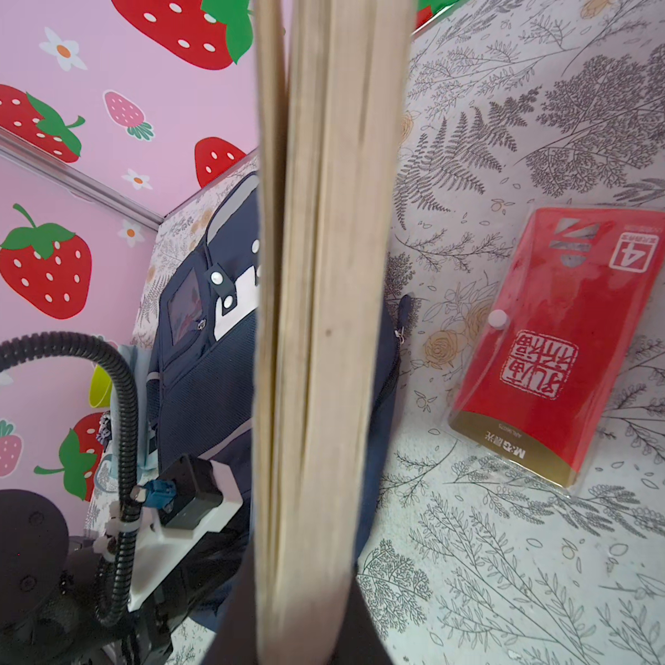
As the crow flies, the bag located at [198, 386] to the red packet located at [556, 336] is thirty-four centimetres.
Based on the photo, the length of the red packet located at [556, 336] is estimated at sixteen centimetres.
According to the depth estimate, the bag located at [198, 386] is forty-two centimetres from the camera.
